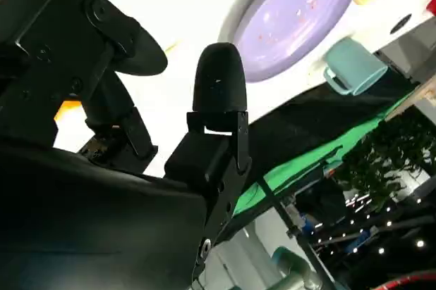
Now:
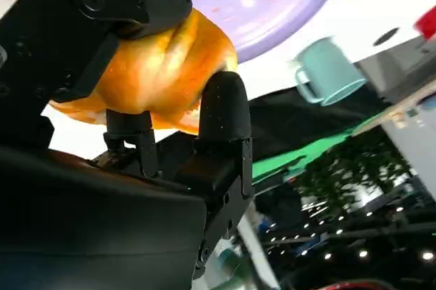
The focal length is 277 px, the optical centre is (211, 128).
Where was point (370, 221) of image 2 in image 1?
[422, 208]
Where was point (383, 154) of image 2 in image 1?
[422, 135]
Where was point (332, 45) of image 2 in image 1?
[353, 42]
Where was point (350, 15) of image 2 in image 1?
[364, 15]
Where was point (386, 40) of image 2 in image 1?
[401, 27]
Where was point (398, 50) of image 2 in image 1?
[417, 30]
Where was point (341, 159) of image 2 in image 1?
[378, 147]
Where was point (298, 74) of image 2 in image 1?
[327, 72]
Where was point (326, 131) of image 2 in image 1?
[358, 120]
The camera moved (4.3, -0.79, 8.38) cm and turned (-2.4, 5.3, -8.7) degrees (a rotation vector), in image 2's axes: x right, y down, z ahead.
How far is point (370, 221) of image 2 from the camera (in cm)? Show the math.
Same point in image 1: (422, 208)
Lens distortion: small
Without the rotation = (422, 208) rotated by (2.4, -5.3, 8.7) degrees = (370, 218)
Disparity in y = 218 - 221 = -3 px, too small to triangulate
Depth: about 221.0 cm
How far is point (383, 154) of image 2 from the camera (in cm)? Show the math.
Same point in image 1: (422, 135)
Lens distortion: small
Without the rotation = (422, 135) rotated by (2.4, -5.3, 8.7) degrees = (381, 151)
Disparity in y = 151 - 154 = -3 px, too small to triangulate
Depth: about 193.2 cm
